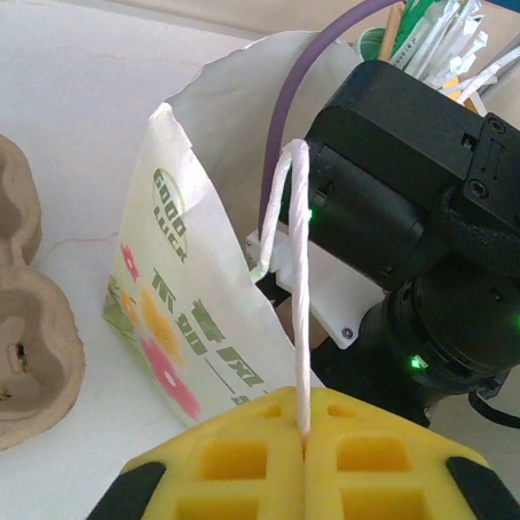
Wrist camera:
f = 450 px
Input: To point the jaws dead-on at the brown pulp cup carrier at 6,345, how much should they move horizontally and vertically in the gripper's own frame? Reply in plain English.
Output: The in-plane displacement from the gripper axis to the brown pulp cup carrier at 6,345 amounts to 19.7 cm left and 11.7 cm down.
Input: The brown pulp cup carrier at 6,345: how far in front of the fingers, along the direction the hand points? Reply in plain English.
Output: Something like 16.7 cm.
